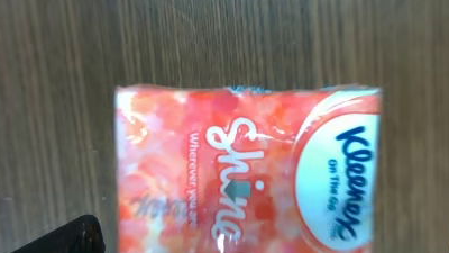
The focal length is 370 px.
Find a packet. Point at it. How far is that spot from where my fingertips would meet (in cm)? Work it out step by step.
Where the fingertips would meet: at (277, 235), depth ≈ 9.5 cm
Packet: at (248, 163), depth ≈ 9.4 cm
Ahead = object depth − fingertip depth = 9.4 − 9.5 = -0.1 cm
Right of the fingertips ≈ -0.7 cm
Down from the fingertips ≈ -1.9 cm
Total distance = √(ahead² + right² + down²) = √((-0.1)² + (-0.7)² + (-1.9)²) = 2.0 cm
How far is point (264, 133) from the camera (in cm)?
9.5
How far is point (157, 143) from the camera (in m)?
0.094
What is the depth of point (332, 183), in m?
0.094
